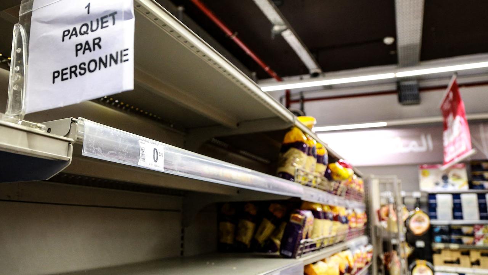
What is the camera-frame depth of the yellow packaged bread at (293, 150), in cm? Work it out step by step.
Edges: (298, 128), (289, 180)
True size across the view: about 29.9 cm
Size in the image = sqrt((298 - 289)^2 + (180 - 128)^2) = 53 px
Focal length: about 380 px
Depth = focal length * true size / size in the image = 380 * 29.9 / 53 = 214.4 cm
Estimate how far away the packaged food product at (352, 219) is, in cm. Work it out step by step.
Edges: (350, 209), (351, 228)
True size across the view: about 18.0 cm
Size in the image = sqrt((351 - 350)^2 + (228 - 209)^2) = 19 px
Depth = focal length * true size / size in the image = 380 * 18.0 / 19 = 360.0 cm
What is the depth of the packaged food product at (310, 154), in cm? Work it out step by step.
Edges: (312, 138), (310, 172)
True size across the view: about 21.2 cm
Size in the image = sqrt((312 - 310)^2 + (172 - 138)^2) = 34 px
Depth = focal length * true size / size in the image = 380 * 21.2 / 34 = 236.9 cm
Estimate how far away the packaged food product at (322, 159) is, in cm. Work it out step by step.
Edges: (322, 144), (321, 176)
True size across the view: about 21.2 cm
Size in the image = sqrt((322 - 321)^2 + (176 - 144)^2) = 32 px
Depth = focal length * true size / size in the image = 380 * 21.2 / 32 = 251.8 cm
